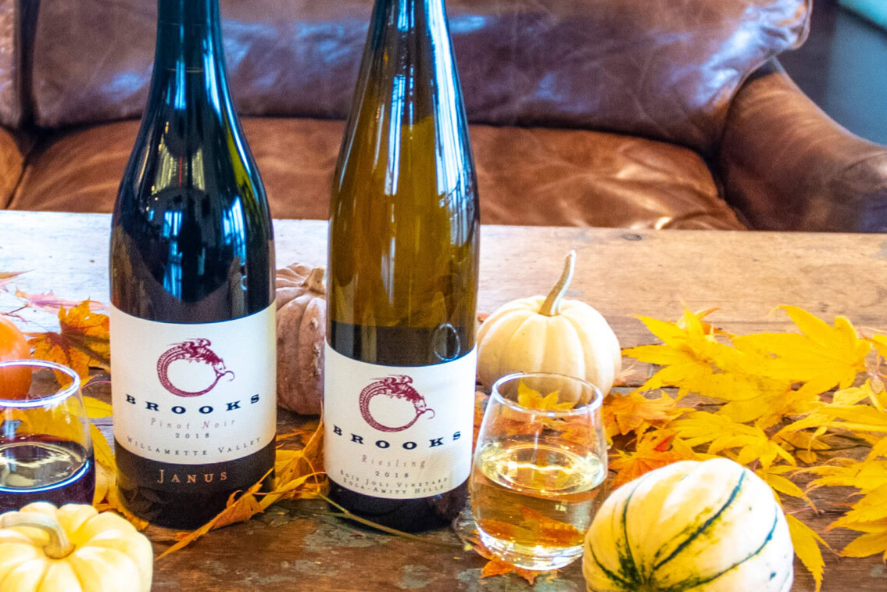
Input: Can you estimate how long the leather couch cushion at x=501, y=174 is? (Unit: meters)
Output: about 0.738m
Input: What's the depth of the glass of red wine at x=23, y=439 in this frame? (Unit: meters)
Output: about 0.779m
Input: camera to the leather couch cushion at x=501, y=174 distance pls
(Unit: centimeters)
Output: about 181.3cm
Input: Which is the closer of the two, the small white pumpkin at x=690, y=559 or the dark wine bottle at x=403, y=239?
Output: the small white pumpkin
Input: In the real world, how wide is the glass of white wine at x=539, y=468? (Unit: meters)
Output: about 0.062m
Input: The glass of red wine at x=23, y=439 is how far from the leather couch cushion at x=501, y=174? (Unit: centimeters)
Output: about 109.9cm
